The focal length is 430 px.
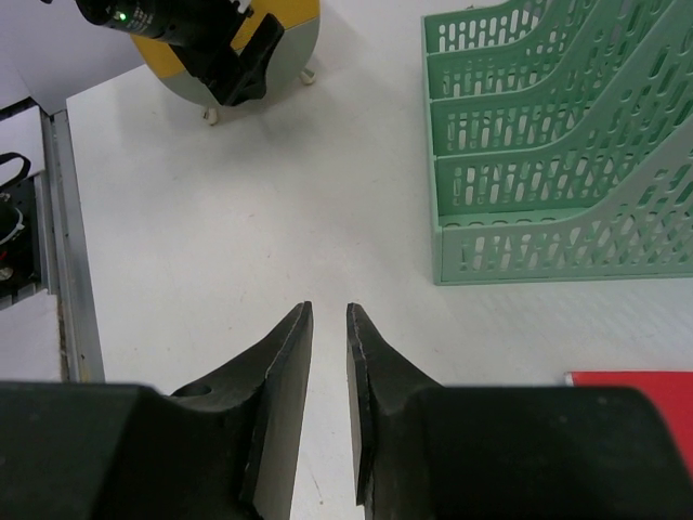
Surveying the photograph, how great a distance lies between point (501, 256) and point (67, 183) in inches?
24.31

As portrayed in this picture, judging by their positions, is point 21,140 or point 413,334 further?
point 21,140

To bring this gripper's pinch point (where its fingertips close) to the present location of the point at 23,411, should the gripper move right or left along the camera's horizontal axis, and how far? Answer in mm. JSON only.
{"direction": "left", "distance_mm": 19}

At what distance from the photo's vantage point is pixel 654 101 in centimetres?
31.8

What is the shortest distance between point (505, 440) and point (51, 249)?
0.648 metres

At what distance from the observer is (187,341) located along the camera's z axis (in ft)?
1.403

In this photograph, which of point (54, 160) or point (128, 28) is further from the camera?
point (54, 160)

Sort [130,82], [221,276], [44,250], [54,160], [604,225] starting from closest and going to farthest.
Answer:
[604,225] → [221,276] → [44,250] → [54,160] → [130,82]

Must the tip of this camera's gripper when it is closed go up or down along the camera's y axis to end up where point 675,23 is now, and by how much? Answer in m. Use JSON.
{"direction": "up", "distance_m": 0.173}

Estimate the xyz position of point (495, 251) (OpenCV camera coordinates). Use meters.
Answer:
(0.127, -0.012, 0.362)

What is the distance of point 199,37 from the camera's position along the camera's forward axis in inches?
15.83

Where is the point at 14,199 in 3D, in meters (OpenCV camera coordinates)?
(-0.472, -0.094, 0.595)

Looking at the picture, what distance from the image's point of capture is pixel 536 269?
37.8 centimetres

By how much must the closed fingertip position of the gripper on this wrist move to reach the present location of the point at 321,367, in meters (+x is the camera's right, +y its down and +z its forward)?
(-0.017, 0.076, 0.239)

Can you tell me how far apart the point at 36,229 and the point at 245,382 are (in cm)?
62.5

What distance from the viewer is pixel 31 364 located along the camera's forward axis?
44.4 cm

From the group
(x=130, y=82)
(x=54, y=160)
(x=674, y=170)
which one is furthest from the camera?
(x=130, y=82)

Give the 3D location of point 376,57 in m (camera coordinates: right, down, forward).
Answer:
(0.044, -0.310, 0.627)

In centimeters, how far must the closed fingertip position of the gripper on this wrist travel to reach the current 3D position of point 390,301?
26.6

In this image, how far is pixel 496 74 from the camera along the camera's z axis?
0.479 metres

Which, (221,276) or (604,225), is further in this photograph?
(221,276)

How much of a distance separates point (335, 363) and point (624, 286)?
0.269 meters

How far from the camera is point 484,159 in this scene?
37.6 centimetres

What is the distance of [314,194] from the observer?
0.504m

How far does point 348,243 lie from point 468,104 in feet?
0.608

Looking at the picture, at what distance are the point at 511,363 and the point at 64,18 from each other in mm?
829

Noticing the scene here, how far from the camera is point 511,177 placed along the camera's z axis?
0.415m
